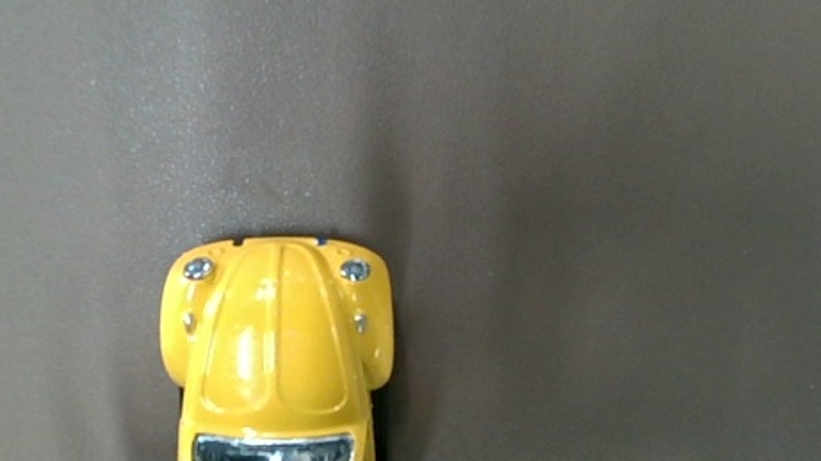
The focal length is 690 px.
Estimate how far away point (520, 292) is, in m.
0.151
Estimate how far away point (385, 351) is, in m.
0.137
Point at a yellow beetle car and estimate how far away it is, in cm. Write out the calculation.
Position in the image: (276, 323)
Opposite edges: (178, 448), (374, 448)
Apparent size = 374 - 178 = 196 px
Actual size ≈ 3.6 cm
Depth = focal length · actual size / apparent size = 690 · 3.6 / 196 = 12.7 cm
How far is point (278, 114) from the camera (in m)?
0.149
